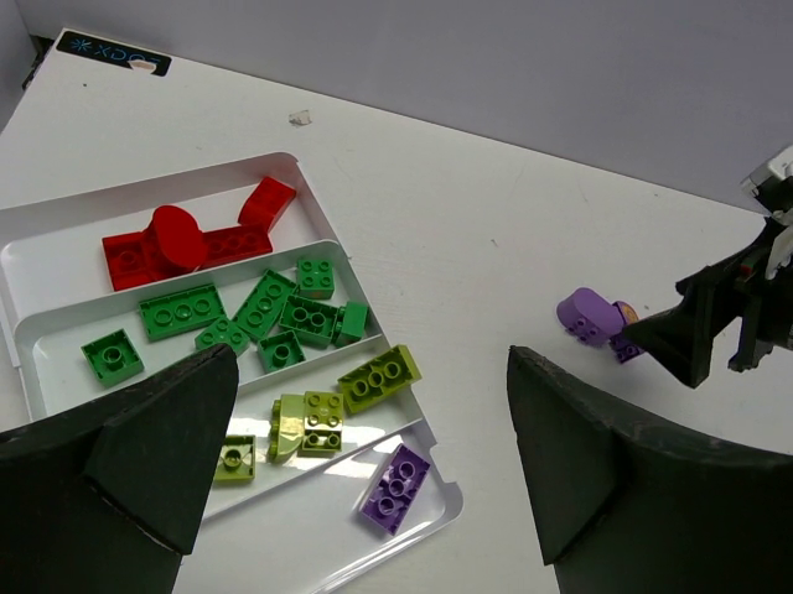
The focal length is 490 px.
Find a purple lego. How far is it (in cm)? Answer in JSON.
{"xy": [389, 500], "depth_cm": 37.7}
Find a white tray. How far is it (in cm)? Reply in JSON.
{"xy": [62, 303], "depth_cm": 39.4}
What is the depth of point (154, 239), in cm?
39.7
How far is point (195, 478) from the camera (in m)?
0.12
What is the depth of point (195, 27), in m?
0.53
